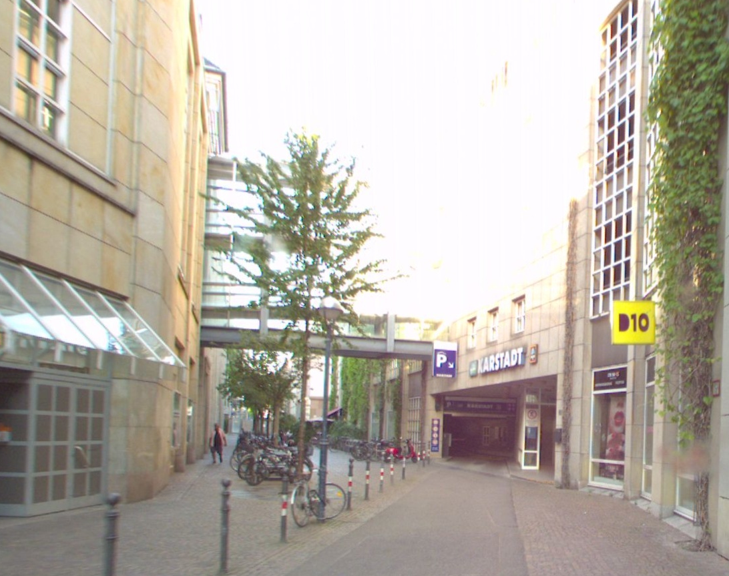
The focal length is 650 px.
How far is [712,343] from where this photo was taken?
26.2 ft

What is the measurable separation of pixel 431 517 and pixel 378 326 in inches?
820

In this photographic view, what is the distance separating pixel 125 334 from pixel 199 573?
726cm

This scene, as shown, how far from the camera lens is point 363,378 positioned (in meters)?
47.7

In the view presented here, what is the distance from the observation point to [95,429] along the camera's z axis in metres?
13.3

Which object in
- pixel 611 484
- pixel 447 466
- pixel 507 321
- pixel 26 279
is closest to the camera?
pixel 26 279

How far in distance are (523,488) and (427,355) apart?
12.8m

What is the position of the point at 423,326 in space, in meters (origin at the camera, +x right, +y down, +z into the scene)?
(2.69, 1.60, 29.30)

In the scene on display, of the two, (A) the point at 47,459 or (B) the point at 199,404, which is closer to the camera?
(A) the point at 47,459

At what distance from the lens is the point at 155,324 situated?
14676mm

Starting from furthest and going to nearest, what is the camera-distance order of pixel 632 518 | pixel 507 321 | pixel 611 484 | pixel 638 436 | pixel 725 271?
pixel 507 321
pixel 611 484
pixel 638 436
pixel 632 518
pixel 725 271

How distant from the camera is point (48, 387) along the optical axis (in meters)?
12.3

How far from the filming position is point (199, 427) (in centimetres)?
3109

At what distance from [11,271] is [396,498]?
8.50 meters

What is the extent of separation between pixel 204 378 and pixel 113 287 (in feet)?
63.1

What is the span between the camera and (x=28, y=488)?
1150 centimetres

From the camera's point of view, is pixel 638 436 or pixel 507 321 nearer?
pixel 638 436

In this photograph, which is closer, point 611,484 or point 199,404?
point 611,484

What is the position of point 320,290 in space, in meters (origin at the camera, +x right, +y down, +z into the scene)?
(-1.00, 0.11, 17.85)

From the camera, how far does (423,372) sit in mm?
32512

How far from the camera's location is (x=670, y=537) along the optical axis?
8.29 metres

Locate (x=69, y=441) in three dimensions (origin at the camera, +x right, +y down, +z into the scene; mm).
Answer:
(-4897, 2697, 12488)

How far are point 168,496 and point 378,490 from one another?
5.20 m
